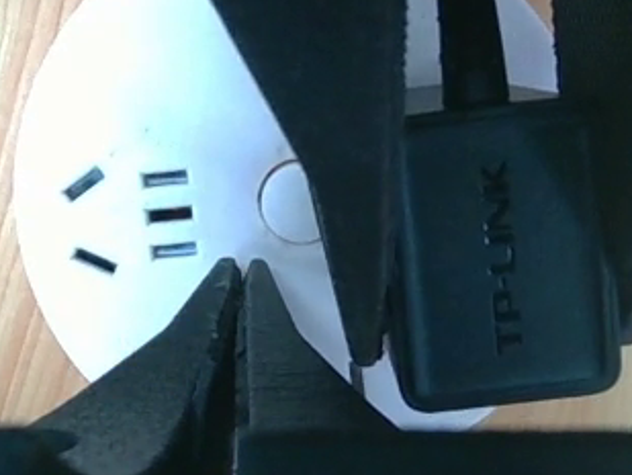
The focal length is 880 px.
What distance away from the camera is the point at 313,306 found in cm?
17.0

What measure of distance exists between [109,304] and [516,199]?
9.1 centimetres

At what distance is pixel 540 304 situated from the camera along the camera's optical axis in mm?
101

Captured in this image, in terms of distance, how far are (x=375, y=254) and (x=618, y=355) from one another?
3.3 centimetres

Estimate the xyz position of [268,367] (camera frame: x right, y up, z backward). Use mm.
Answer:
(-5, -14, -96)

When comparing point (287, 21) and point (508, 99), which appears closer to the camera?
point (287, 21)

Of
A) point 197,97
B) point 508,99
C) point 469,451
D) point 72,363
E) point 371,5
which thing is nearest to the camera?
point 469,451

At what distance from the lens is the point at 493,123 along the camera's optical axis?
0.10m

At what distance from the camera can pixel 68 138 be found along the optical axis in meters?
0.16

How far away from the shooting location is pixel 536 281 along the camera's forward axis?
10.1cm

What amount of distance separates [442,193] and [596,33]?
0.02m

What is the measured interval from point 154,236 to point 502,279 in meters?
0.08

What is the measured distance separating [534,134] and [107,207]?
0.09m

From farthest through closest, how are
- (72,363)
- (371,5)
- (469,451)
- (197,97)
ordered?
(72,363) > (197,97) > (371,5) > (469,451)

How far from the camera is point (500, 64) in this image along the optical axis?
0.328 ft

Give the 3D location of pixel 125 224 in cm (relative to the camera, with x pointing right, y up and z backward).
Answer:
(-3.6, 0.3, -16.3)

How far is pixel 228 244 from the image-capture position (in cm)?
16.4

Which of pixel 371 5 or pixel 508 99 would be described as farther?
pixel 508 99

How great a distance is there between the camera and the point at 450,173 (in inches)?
3.85

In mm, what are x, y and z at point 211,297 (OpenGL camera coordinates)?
(-15, -8, -123)

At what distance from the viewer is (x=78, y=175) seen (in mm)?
164

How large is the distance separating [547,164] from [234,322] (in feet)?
0.15
